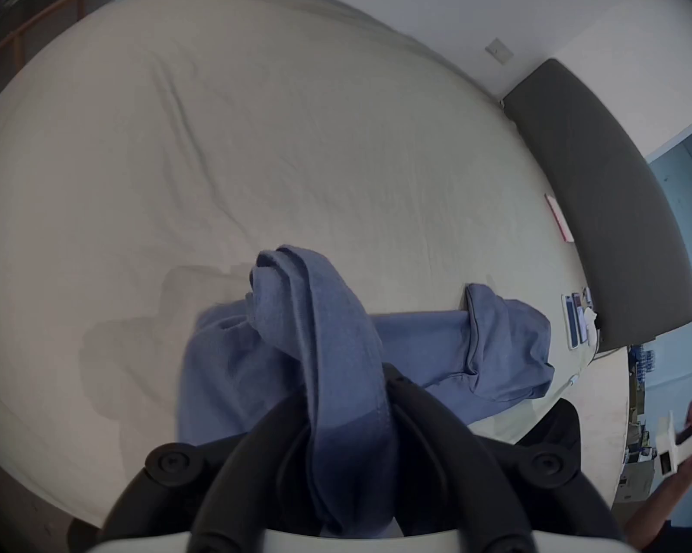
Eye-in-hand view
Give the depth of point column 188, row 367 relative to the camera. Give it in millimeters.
153 millimeters
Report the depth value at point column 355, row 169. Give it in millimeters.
298 millimeters
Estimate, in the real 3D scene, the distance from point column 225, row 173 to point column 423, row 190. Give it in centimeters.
27.6 centimeters
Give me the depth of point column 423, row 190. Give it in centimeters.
34.6 centimeters
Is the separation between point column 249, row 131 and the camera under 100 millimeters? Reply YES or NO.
NO
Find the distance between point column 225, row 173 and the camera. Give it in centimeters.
22.0 centimeters
